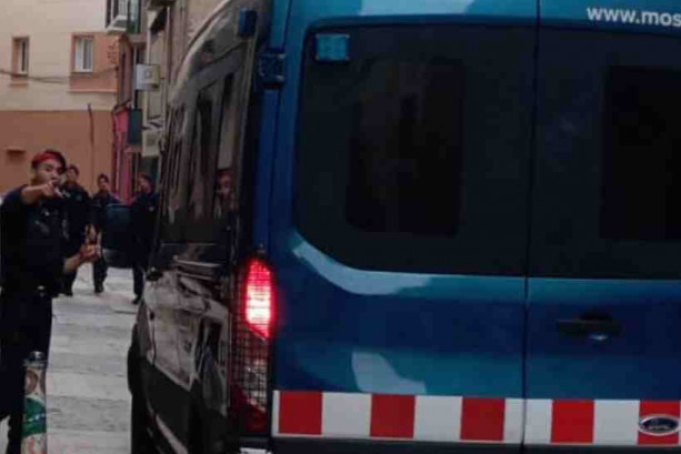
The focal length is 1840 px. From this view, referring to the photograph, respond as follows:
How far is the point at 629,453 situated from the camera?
6.60 m

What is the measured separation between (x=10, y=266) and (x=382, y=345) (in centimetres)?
391

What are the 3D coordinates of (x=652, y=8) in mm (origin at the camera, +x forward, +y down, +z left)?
(6708, -784, -1117)

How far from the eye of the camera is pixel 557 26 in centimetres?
664

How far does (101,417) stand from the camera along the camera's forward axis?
513 inches

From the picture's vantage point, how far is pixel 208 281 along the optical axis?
7.30 meters

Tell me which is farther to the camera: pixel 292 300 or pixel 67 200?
pixel 67 200

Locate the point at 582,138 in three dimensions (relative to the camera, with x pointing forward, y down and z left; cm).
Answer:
(668, -32, -87)

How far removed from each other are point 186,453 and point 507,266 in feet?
6.03

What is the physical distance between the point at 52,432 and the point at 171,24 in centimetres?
3017

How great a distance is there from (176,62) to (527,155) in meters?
34.5

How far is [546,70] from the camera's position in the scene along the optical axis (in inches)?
262

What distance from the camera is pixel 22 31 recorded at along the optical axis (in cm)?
5850

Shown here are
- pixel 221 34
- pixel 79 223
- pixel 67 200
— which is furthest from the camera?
pixel 79 223

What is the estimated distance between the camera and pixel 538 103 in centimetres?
665

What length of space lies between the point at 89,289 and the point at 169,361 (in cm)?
2042

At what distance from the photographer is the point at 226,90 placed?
7.38 metres

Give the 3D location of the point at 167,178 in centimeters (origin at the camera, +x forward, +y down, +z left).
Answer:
(967, -26, 91)

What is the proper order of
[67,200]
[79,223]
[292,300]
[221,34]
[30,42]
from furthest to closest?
[30,42], [79,223], [67,200], [221,34], [292,300]

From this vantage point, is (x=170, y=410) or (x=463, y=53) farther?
(x=170, y=410)

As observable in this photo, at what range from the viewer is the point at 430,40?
659 cm

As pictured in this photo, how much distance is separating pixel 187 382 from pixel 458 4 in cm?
211
